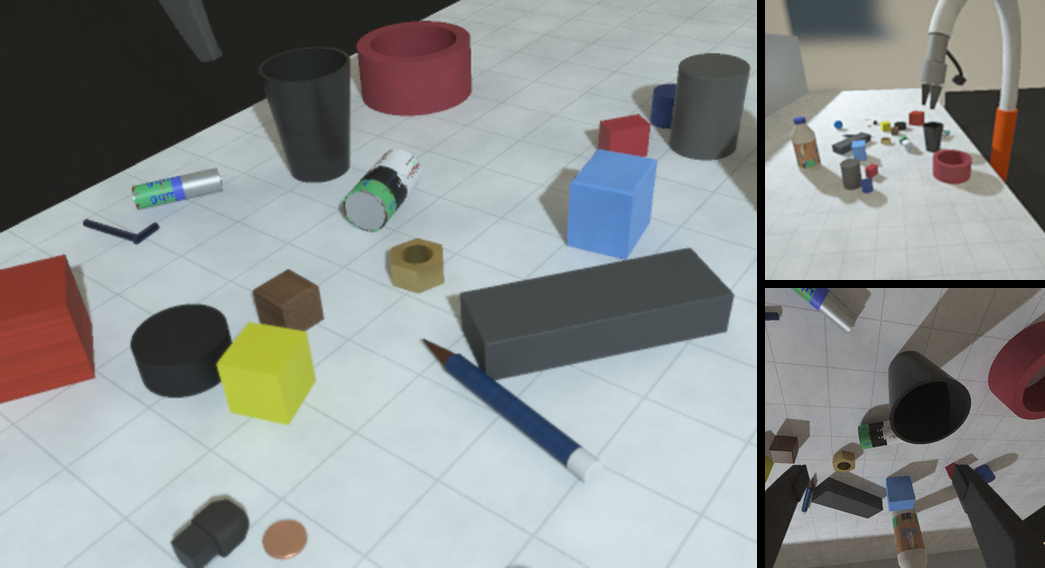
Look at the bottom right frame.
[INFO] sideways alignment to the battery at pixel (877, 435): left: 7mm
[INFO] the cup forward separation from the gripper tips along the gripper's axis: 101mm
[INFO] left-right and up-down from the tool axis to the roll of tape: right: 144mm and up: 49mm
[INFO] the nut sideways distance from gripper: left: 59mm
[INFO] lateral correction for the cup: right
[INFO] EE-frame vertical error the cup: up: 5mm
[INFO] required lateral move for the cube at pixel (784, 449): left
